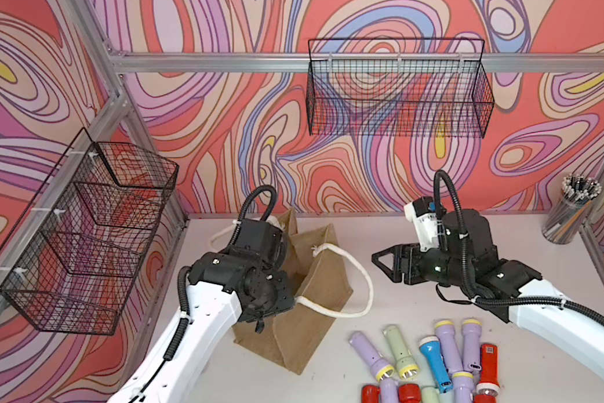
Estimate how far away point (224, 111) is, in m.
1.01
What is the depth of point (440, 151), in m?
1.12
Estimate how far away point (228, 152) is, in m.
1.10
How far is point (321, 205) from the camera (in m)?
1.25
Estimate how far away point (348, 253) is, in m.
0.85
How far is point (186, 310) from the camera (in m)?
0.50
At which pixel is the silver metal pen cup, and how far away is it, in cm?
(560, 226), 112.1 cm
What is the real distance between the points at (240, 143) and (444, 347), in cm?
71.2
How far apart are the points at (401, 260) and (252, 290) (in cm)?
25.6
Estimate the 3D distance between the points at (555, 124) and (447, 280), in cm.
61.0
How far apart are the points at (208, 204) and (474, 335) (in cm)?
82.3
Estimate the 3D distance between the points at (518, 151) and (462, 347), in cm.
53.5
